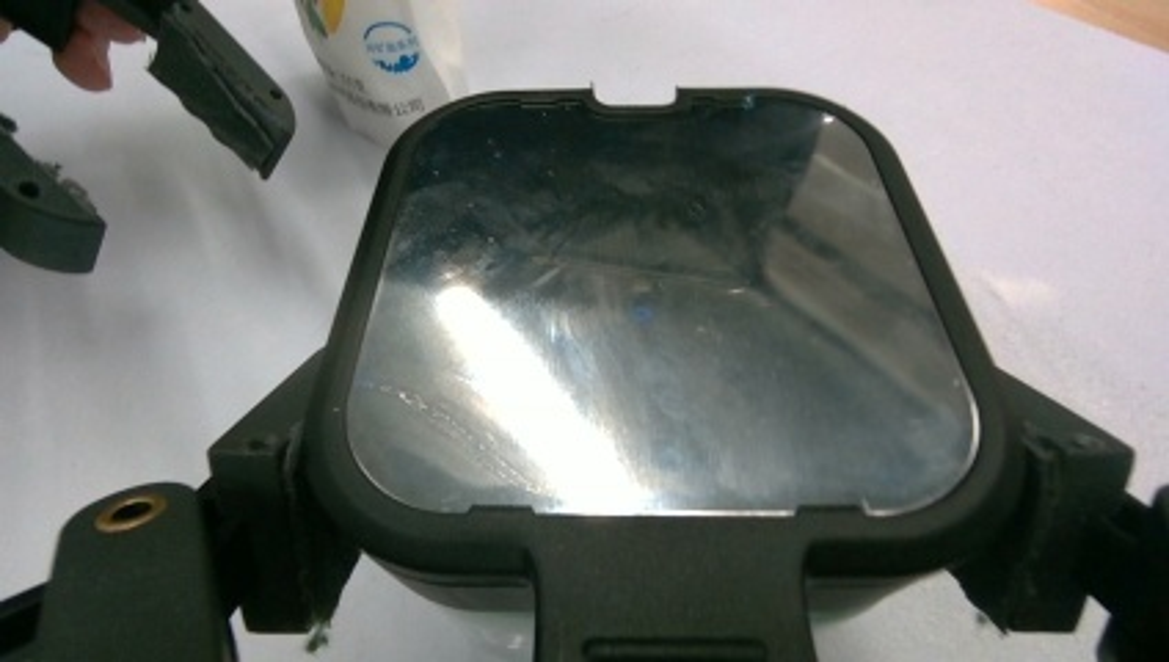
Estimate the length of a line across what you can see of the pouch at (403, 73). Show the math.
Real size ≈ 4.9 cm
Edges: (323, 73), (461, 73)
Apparent size = 461 - 323 = 138 px
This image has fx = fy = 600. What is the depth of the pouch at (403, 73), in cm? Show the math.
Depth = focal length · real size / apparent size = 600 · 4.9 / 138 = 21.3 cm
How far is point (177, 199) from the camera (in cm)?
22.9
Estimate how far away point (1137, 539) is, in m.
0.07
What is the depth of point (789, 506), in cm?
6.1
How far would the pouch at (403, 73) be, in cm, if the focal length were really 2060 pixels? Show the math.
Depth = focal length · real size / apparent size = 2060 · 4.9 / 138 = 73.1 cm
